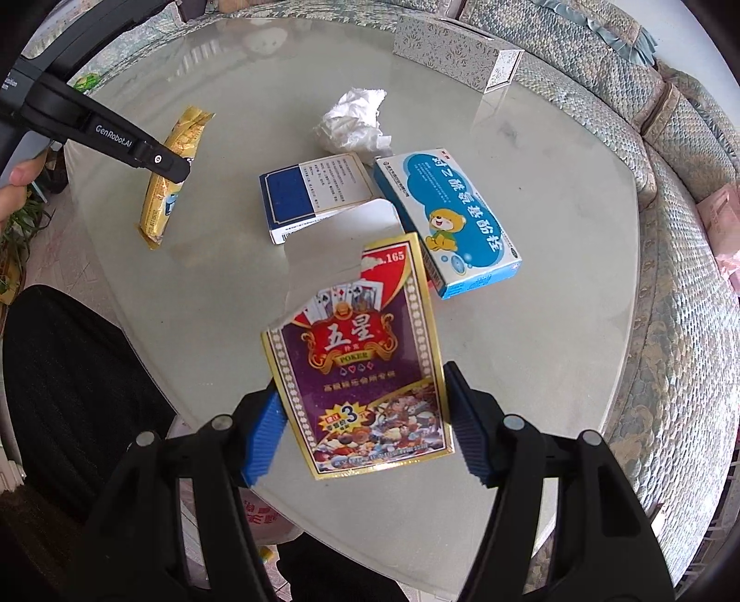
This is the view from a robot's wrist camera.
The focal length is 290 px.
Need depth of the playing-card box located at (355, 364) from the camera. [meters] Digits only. 0.092
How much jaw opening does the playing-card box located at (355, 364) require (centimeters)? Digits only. 5.7
